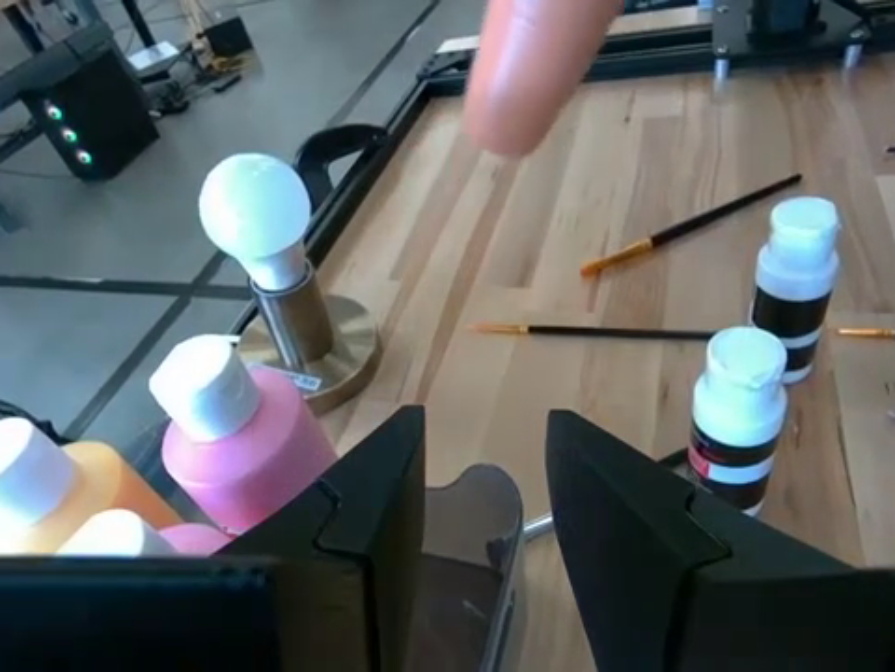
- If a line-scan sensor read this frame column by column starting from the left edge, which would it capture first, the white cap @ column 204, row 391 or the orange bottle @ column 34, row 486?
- the orange bottle
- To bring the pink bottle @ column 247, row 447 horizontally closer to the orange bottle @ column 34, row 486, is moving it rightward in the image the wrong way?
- yes
